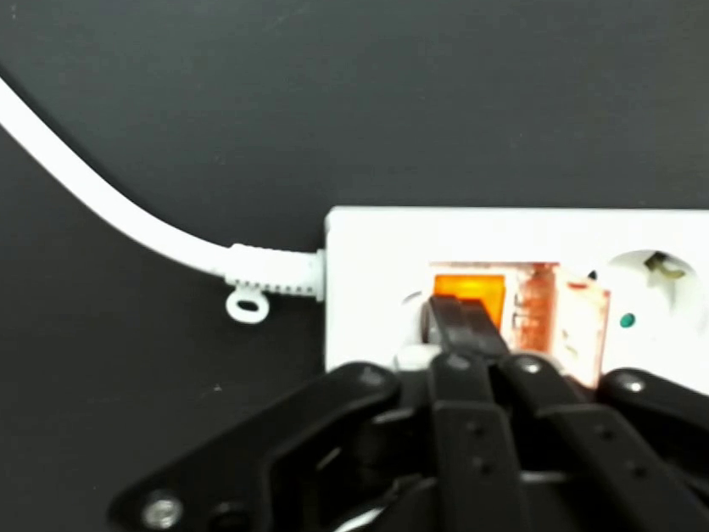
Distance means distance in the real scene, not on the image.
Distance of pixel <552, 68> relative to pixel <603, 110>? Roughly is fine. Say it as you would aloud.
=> Twenty-one millimetres
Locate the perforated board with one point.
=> Not in the image
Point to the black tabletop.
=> <565, 88>
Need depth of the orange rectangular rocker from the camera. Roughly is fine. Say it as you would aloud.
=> One hundred eighty-three millimetres
